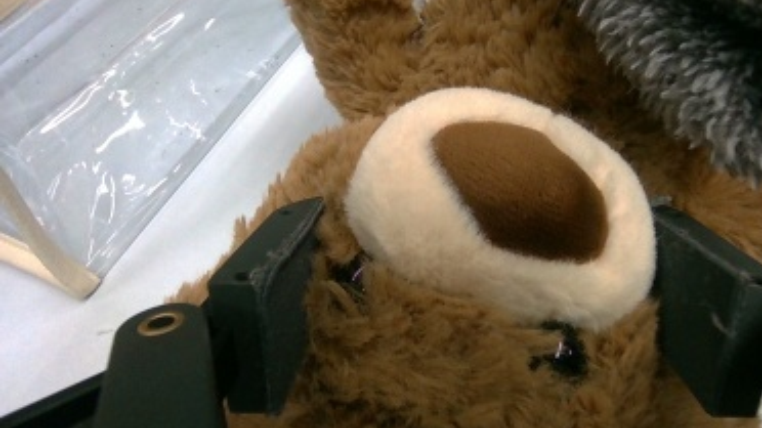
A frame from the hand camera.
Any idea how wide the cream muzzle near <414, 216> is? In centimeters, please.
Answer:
Around 3.8 centimeters
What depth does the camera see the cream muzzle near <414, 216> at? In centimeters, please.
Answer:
Around 7.6 centimeters
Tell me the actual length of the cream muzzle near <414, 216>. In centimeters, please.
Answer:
Around 5.5 centimeters
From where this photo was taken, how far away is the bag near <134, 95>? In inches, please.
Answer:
Around 10.1 inches
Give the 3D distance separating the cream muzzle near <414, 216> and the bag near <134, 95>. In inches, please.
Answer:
Around 10.1 inches
